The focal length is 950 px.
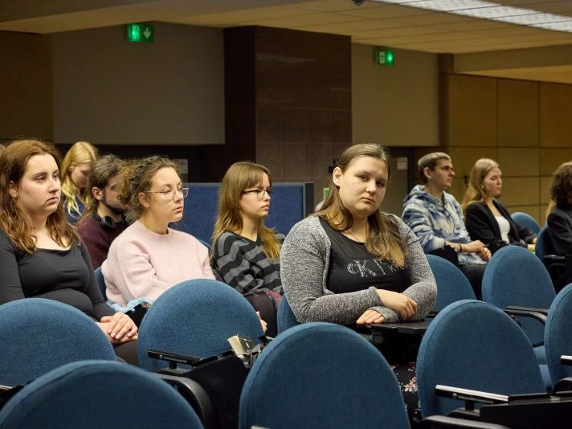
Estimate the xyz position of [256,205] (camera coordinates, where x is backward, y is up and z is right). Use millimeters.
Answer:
(-4507, 44, -139)

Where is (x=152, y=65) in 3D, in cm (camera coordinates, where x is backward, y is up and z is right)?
(-896, 141, -127)

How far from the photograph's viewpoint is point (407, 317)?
3200 mm

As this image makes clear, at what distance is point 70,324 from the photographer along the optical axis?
2527 mm

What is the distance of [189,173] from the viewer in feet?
32.1

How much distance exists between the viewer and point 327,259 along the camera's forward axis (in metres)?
3.20

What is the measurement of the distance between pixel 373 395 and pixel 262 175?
2467 millimetres

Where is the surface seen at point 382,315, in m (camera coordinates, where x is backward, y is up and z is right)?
(-3.11, -0.33, 0.32)

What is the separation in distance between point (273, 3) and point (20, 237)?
4.64 meters

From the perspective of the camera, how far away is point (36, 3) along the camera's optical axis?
7235 millimetres

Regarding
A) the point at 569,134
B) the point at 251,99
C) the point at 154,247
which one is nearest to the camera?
the point at 154,247

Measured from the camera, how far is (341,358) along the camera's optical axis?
2.17 m

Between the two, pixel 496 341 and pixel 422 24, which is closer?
pixel 496 341

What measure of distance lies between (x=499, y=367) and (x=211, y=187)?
12.1ft

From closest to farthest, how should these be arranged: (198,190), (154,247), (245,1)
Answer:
(154,247)
(198,190)
(245,1)

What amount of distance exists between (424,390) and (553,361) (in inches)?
30.2

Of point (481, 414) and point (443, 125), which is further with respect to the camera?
point (443, 125)

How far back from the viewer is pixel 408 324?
9.95 feet

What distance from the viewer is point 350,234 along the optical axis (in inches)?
130

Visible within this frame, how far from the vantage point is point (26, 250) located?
3144 mm

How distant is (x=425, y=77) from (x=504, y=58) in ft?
3.25

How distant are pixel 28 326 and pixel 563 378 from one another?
5.07 feet

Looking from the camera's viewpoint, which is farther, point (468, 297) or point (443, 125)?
point (443, 125)
